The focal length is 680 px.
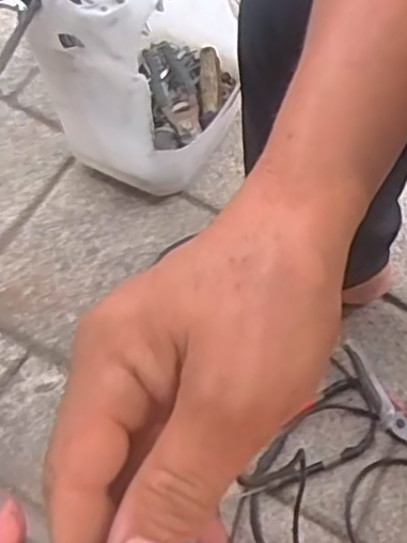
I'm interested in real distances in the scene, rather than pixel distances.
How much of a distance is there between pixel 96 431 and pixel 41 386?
0.566 m

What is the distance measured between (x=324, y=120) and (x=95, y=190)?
648 mm

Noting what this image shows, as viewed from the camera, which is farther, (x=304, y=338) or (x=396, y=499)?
(x=396, y=499)

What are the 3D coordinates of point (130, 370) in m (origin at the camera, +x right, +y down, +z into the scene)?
(-0.024, 0.032, 0.231)

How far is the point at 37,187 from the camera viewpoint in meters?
0.876

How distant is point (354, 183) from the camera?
25.7cm

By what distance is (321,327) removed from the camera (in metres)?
0.224

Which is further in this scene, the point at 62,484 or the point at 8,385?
the point at 8,385

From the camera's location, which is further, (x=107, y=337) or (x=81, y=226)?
(x=81, y=226)

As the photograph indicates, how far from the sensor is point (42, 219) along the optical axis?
86.0 cm

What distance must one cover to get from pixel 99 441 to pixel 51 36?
483 millimetres

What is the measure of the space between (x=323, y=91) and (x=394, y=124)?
0.042 m

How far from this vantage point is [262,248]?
9.05 inches

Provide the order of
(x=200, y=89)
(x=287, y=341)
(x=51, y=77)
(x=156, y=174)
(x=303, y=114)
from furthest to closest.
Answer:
(x=200, y=89) → (x=156, y=174) → (x=51, y=77) → (x=303, y=114) → (x=287, y=341)

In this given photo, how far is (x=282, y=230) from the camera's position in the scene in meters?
0.235

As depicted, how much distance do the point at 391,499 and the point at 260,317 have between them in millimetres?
576

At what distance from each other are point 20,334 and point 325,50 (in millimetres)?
611

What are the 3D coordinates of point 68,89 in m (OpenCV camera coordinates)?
(-0.144, -0.195, 0.718)

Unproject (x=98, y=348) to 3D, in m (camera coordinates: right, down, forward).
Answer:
(-0.034, 0.025, 0.233)

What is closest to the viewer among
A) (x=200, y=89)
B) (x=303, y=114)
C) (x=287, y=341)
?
(x=287, y=341)

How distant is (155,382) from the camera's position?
23.1 cm

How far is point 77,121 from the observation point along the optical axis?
0.766 m

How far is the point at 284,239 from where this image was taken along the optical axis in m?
0.231
